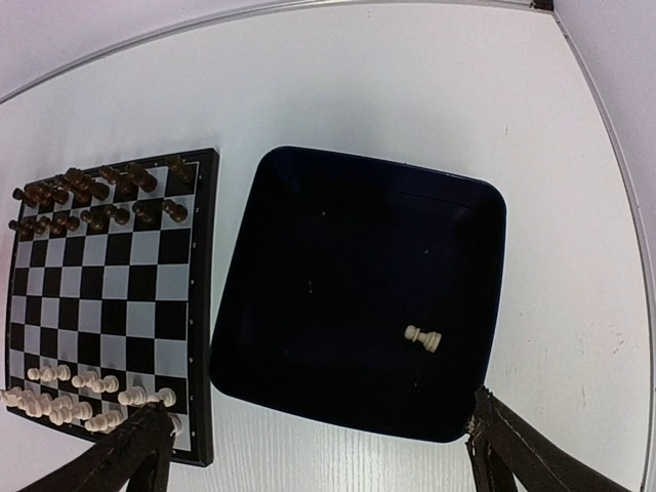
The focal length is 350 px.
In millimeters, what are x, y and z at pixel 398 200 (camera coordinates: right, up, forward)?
(64, 38, 283)

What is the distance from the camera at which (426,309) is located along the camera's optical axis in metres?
0.268

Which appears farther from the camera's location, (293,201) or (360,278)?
(293,201)

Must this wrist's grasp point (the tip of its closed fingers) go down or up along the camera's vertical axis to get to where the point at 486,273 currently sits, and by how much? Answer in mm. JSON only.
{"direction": "up", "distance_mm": 32}

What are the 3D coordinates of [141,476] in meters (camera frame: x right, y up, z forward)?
(-0.051, -0.065, 0.076)

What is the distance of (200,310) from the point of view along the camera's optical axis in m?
0.276

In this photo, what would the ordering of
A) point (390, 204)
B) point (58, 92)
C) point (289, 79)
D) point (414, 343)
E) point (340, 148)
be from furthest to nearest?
point (58, 92) > point (289, 79) > point (340, 148) > point (390, 204) > point (414, 343)

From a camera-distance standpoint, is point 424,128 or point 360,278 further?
point 424,128

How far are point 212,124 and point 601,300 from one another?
0.416 metres

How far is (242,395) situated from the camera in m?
0.215

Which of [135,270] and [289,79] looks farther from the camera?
[289,79]

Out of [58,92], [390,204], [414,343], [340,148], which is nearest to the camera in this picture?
[414,343]

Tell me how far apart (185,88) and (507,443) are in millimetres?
415

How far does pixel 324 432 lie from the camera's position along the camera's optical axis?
254 mm

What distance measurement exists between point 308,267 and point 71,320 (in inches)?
9.60

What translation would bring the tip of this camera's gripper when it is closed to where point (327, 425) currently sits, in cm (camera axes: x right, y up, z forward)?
(0.6, -9.1, 16.2)

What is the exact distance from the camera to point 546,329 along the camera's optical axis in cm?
25.2

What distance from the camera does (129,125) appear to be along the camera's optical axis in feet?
1.149

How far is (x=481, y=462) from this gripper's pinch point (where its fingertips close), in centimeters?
5.0

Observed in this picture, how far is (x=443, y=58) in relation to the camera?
12.85 inches

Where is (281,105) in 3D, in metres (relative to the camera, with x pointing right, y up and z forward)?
(-0.039, 0.140, 0.330)

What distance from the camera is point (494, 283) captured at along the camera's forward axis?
8.70 inches

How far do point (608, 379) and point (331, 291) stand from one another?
27.3cm

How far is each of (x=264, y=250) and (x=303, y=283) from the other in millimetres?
43

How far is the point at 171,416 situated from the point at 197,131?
0.894 ft

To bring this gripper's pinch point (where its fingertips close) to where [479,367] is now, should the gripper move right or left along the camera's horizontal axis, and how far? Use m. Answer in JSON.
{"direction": "right", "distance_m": 0.108}

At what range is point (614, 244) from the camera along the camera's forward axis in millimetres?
260
